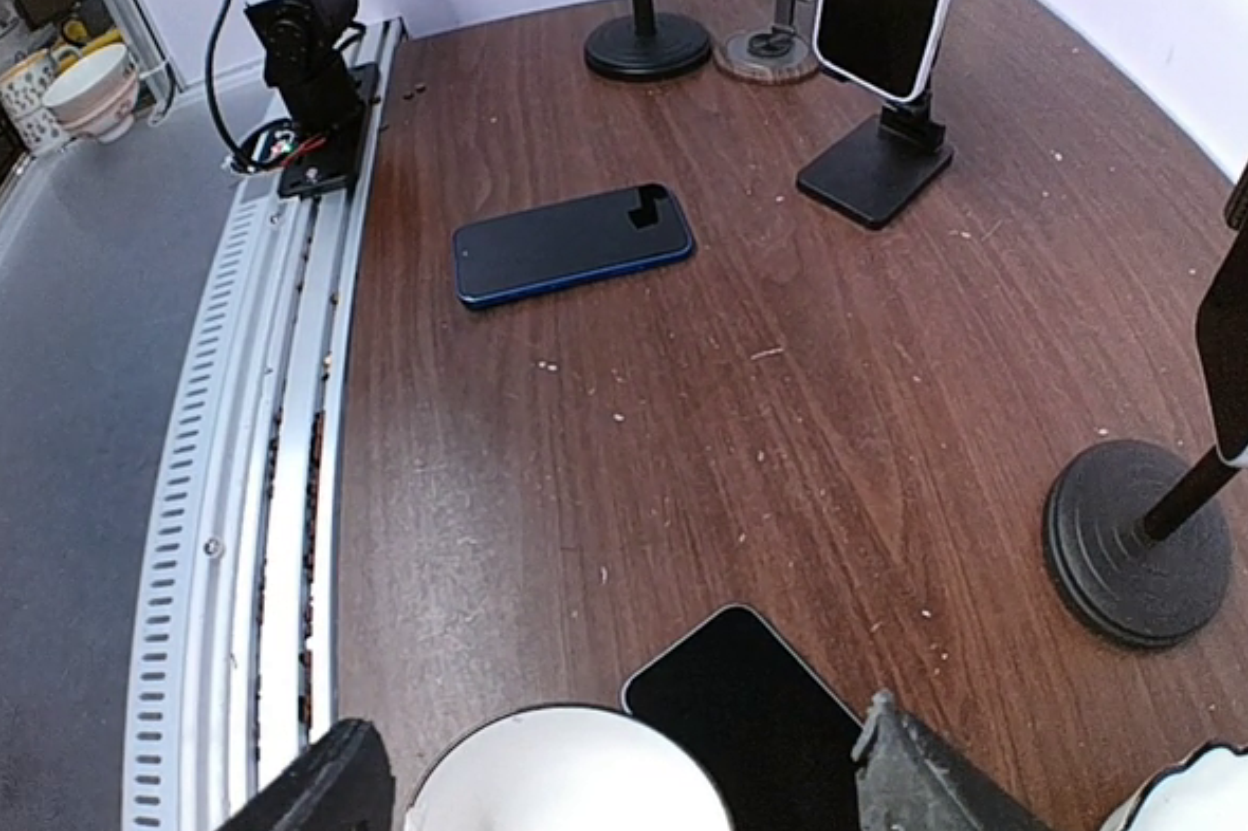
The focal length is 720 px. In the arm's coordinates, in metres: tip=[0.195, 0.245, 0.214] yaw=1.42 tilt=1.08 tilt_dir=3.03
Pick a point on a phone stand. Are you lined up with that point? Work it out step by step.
Phone stand: at (868, 178)
Spot straight below the gripper: (659, 814)
Error right in the picture ≈ 0.158 m
Error up in the picture ≈ 0.368 m
Picture right, in the arm's axes = (cos(yaw), sin(yaw)) = (cos(1.42), sin(1.42)) = (0.150, 0.989)
Picture up, in the arm's axes = (-sin(yaw), cos(yaw)) = (-0.989, 0.150)
Move = error right · picture right + error up · picture up = 0.158 · (0.150, 0.989) + 0.368 · (-0.989, 0.150) = (-0.340, 0.211) m
Target = tip + move = (0.195, 0.245) + (-0.340, 0.211) = (-0.145, 0.456) m
Length of the move = √((-0.340)² + 0.211²) = 0.400 m
Lined up (within 0.02 m)? 0.400 ≥ 0.02, so no
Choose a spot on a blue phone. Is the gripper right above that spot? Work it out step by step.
Blue phone: at (548, 248)
Spot straight below the gripper: (659, 814)
Error right in the picture ≈ -0.056 m
Error up in the picture ≈ 0.324 m
Picture right, in the arm's axes = (cos(yaw), sin(yaw)) = (cos(1.42), sin(1.42)) = (0.150, 0.989)
Picture up, in the arm's axes = (-sin(yaw), cos(yaw)) = (-0.989, 0.150)
Move = error right · picture right + error up · picture up = -0.056 · (0.150, 0.989) + 0.324 · (-0.989, 0.150) = (-0.329, -0.007) m
Target = tip + move = (0.195, 0.245) + (-0.329, -0.007) = (-0.134, 0.238) m
Length of the move = √((-0.329)² + (-0.007)²) = 0.329 m
Lined up (within 0.02 m)? 0.329 ≥ 0.02, so no
